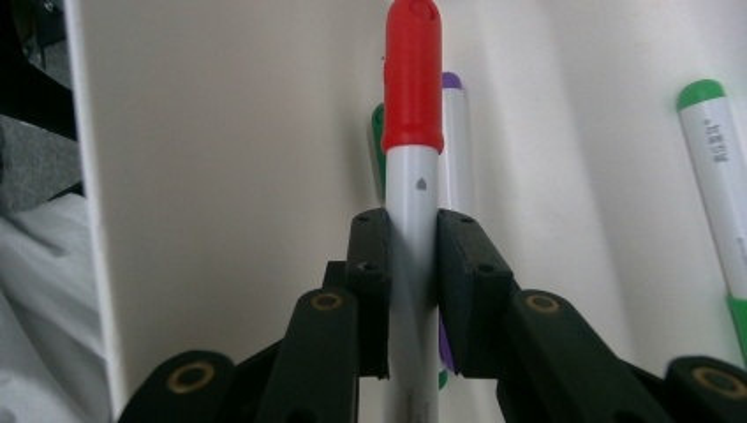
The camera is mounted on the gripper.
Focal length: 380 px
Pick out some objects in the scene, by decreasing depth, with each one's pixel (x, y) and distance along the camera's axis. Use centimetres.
- purple marker: [455, 163]; 17.8 cm
- green marker: [707, 122]; 15.1 cm

